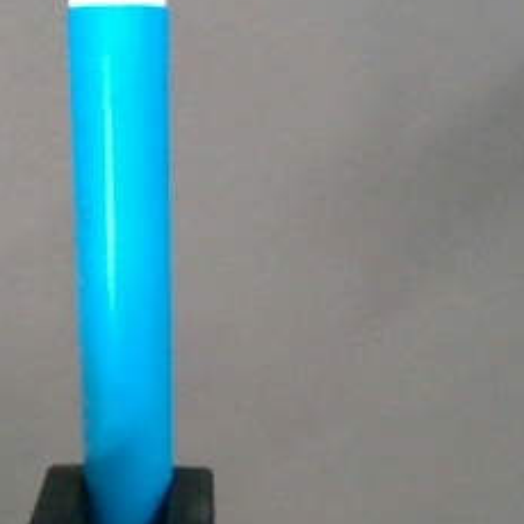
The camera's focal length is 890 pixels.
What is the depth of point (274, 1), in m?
0.319
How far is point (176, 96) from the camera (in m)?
0.324
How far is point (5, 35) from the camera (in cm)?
31.5
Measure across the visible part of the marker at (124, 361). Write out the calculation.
Physical size ≈ 1.4 cm
Endpoints: (82, 362), (168, 361)
Size in pixels = √((168 − 82)² + (362 − 361)²) = 86 px
